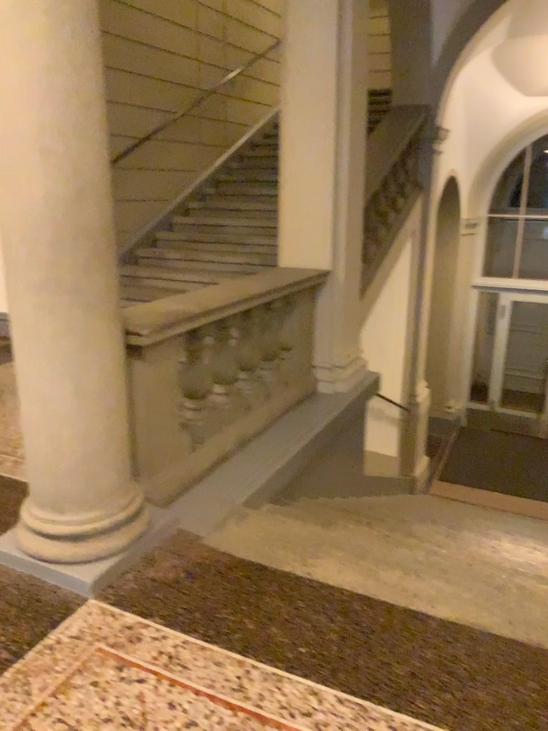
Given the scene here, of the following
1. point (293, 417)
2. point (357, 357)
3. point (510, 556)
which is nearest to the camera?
point (510, 556)

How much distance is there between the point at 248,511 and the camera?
9.29ft

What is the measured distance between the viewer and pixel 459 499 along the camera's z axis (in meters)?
4.75

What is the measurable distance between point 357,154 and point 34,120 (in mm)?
2643

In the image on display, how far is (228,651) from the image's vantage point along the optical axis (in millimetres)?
1951

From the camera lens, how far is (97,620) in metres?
2.09

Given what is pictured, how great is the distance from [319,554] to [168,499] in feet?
2.66

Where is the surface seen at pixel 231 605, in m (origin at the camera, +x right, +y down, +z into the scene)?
(-0.15, 0.87, 2.16)

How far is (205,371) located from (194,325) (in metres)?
0.34

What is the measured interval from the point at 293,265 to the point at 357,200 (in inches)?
24.5

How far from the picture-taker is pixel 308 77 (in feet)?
13.1

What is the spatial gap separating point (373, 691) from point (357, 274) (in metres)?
3.13

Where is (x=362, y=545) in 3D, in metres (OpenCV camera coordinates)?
(0.38, 0.79, 2.56)

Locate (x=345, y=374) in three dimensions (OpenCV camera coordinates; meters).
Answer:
(0.53, 0.12, 4.51)

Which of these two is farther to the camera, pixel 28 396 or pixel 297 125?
pixel 297 125

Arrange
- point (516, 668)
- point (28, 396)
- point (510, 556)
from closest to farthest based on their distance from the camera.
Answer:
point (516, 668) < point (28, 396) < point (510, 556)

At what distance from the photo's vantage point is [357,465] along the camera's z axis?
187 inches

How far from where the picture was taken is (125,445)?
2.61 metres

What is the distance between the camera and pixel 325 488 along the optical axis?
4.44 metres

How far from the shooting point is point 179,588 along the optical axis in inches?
88.5

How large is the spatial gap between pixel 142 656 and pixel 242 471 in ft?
4.44

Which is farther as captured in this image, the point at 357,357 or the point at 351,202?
the point at 357,357

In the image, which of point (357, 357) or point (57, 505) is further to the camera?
point (357, 357)
